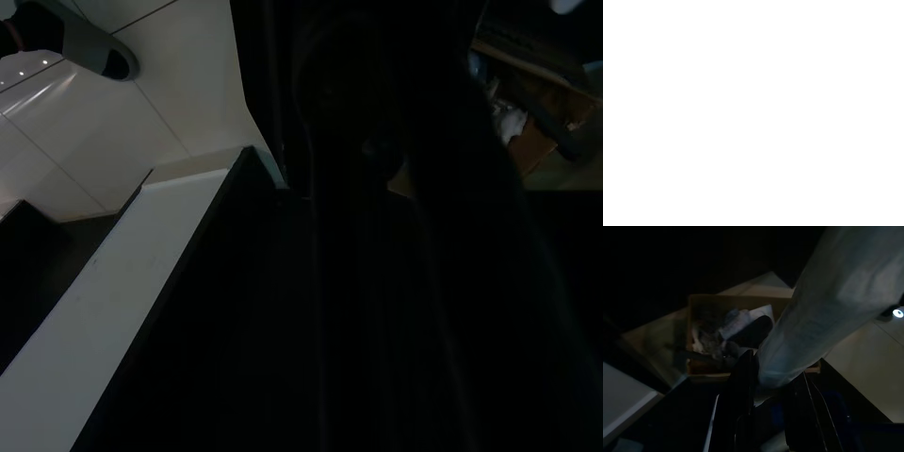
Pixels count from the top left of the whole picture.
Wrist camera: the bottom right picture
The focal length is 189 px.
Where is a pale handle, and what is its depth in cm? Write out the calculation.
Position in the image: (829, 305)
Endpoints: (796, 285), (864, 323)
Size in the image = √((864 − 796)² + (323 − 285)²) = 78 px
Actual size ≈ 2.3 cm
Distance = focal length × actual size / size in the image = 189 × 2.3 / 78 = 5.6 cm
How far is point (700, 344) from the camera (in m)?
0.549
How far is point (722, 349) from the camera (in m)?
0.544
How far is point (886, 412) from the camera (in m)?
0.666
